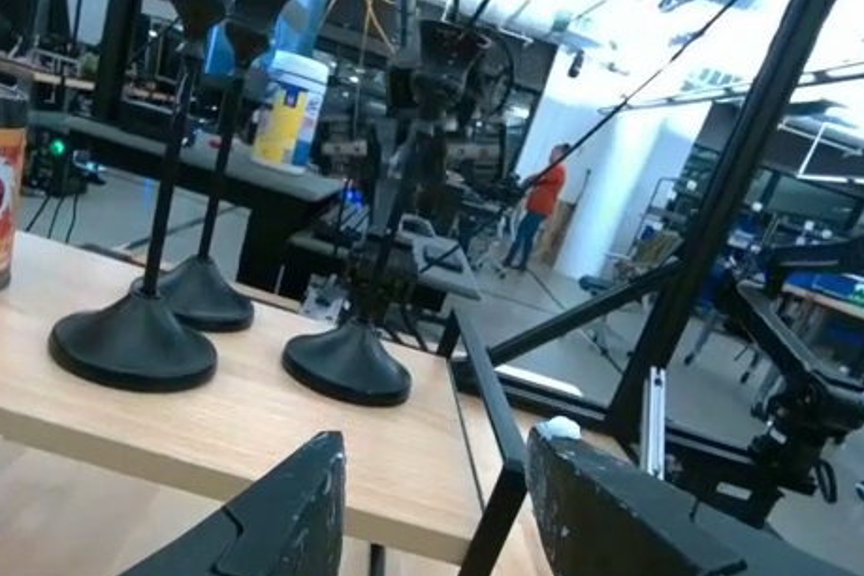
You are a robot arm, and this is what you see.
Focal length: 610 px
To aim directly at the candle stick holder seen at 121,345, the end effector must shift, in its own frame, down.
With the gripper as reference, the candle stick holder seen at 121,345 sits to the left.
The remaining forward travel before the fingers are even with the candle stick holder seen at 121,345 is 14 centimetres.
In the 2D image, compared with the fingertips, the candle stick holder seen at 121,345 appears higher.
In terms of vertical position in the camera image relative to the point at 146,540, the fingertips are further up.
